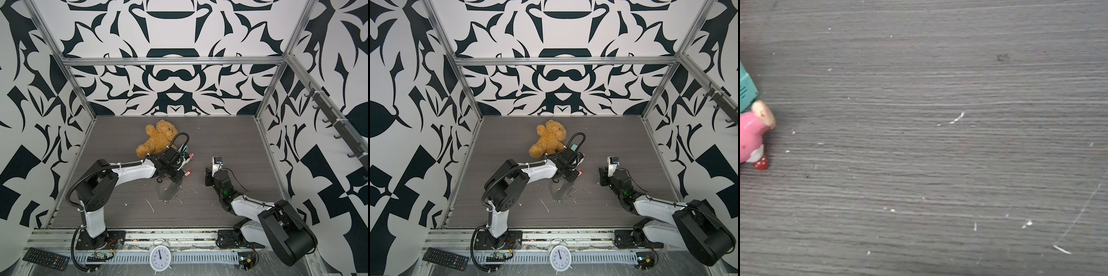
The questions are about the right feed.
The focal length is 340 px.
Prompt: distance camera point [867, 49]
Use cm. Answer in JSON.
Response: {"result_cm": 27}

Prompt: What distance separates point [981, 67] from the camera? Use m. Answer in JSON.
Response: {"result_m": 0.25}

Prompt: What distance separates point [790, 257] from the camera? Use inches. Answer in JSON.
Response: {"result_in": 7}

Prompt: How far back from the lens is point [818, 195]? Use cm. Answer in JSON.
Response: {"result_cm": 19}

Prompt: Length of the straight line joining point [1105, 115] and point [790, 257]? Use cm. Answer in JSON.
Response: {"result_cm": 20}

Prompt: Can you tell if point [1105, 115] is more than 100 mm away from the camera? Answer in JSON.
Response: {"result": true}

